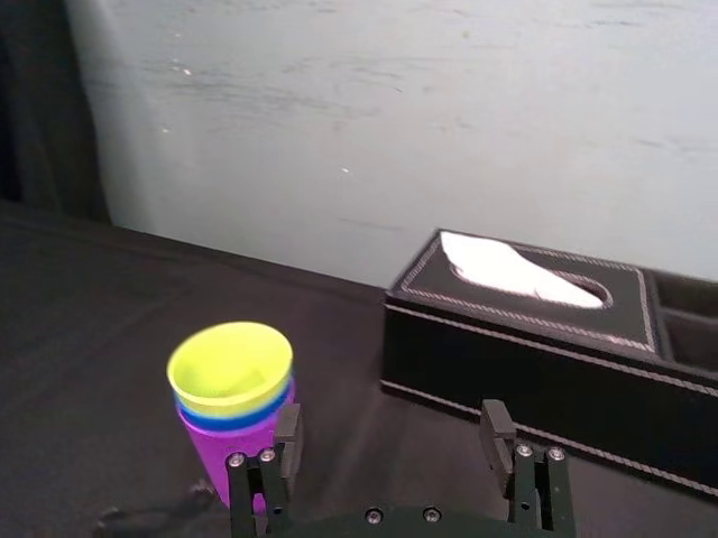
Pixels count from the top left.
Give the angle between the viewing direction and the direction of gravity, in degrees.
61

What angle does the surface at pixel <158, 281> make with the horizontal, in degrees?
0

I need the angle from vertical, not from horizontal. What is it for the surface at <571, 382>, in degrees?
1

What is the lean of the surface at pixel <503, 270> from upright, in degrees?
44

